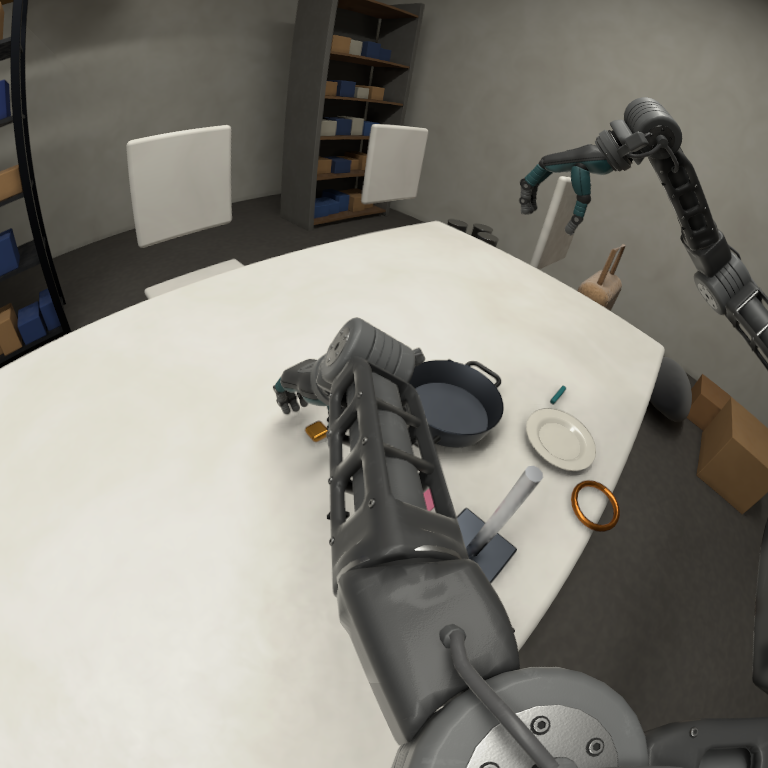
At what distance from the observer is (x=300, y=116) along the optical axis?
262.7 cm

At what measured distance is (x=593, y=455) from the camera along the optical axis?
62.2 centimetres

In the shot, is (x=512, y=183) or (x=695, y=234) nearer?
(x=695, y=234)

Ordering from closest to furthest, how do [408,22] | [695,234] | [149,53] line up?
[695,234] → [149,53] → [408,22]

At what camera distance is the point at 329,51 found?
2138mm

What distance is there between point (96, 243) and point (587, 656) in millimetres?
4541

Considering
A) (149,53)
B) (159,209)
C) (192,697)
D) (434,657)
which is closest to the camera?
(434,657)

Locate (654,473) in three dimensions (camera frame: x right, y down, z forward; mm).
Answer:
(1456, 482, 1648)

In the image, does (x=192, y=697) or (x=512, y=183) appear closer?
(x=192, y=697)

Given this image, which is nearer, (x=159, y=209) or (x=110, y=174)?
(x=159, y=209)

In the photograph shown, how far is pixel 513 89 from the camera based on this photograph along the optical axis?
2.474m

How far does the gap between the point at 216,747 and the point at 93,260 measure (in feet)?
11.636

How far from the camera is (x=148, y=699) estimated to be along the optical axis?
0.264m

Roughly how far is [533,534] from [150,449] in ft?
1.981

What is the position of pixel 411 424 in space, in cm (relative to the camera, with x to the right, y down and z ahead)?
(2.1, 3.1, 29.3)

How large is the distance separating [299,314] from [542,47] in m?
3.285

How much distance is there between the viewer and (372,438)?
23.4 centimetres

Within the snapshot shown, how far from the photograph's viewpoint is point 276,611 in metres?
0.385

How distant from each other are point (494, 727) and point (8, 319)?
2.590 meters

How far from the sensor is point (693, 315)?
229.0 centimetres

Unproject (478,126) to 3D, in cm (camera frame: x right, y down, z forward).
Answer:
(87.6, -238.6, 288.9)

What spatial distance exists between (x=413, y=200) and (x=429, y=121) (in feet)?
2.984

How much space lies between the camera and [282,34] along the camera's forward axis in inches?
106.00
